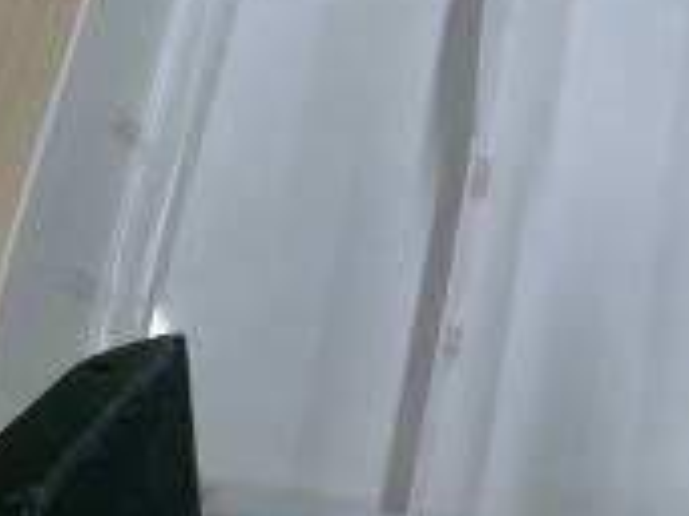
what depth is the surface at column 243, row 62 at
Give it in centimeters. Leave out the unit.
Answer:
22.7
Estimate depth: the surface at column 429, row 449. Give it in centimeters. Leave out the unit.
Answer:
18.6
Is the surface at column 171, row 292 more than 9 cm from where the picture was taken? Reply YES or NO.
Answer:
YES
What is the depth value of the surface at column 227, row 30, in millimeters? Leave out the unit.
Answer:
230
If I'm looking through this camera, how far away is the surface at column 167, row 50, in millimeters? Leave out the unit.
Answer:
223
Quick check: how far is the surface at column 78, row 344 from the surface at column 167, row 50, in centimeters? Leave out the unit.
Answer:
7.6
